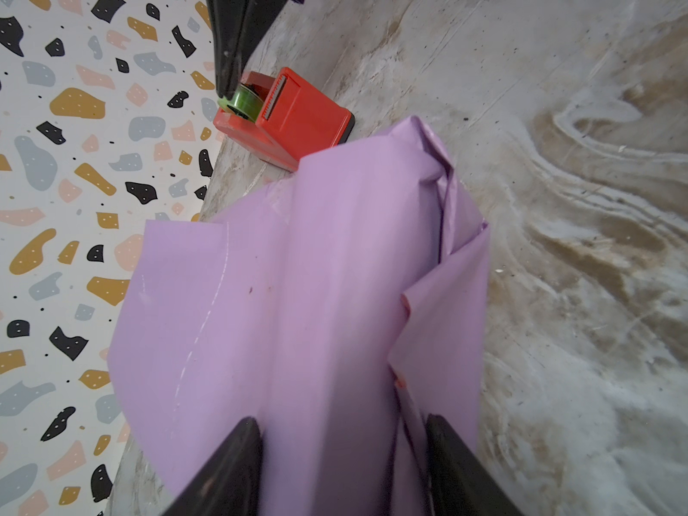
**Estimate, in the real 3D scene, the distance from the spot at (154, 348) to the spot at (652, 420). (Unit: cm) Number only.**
20.7

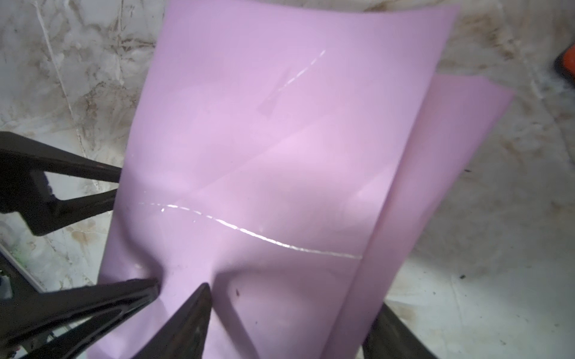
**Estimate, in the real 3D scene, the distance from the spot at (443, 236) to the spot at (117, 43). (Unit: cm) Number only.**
34.1

